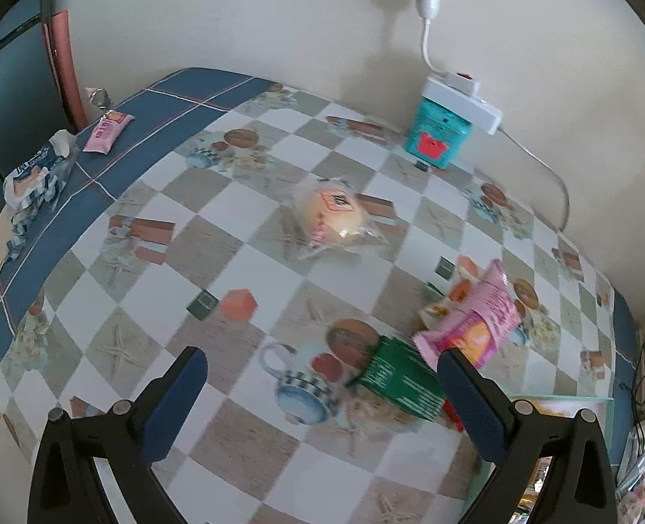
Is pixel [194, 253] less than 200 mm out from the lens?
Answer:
no
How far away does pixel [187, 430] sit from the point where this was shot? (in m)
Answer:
about 0.160 m
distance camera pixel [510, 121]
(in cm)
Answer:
about 30.3 cm
